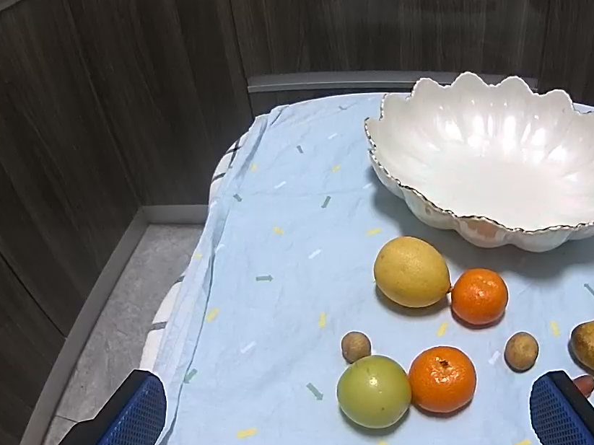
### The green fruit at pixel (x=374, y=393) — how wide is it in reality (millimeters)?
47

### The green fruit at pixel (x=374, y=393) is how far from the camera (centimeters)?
26.6

